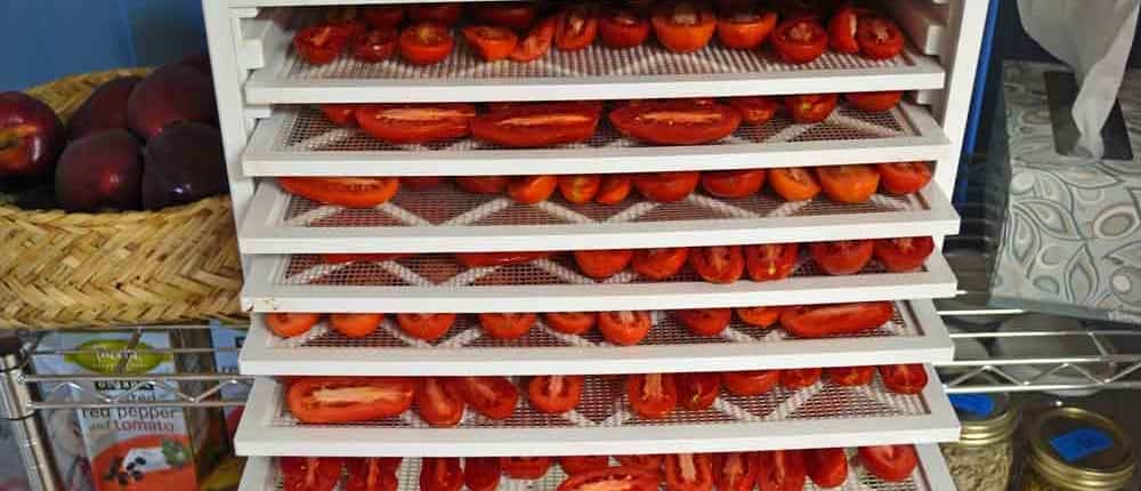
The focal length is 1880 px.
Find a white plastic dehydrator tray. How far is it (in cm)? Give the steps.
Location: (616, 424)
Endpoints: (234, 441), (953, 418)
Apparent size = √((953 − 234)² + (441 − 418)²) = 719 px
Real size ≈ 39.7 cm
Distance from the camera = focal length × real size / apparent size = 1880 × 39.7 / 719 = 103.8 cm
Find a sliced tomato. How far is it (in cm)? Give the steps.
Location: (676, 121)
Endpoints: (611, 120), (739, 122)
Apparent size = √((739 − 611)² + (122 − 120)²) = 128 px
Real size ≈ 6.9 cm
Distance from the camera = focal length × real size / apparent size = 1880 × 6.9 / 128 = 101.3 cm
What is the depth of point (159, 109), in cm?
115.7
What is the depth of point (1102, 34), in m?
1.103
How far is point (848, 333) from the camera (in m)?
1.045
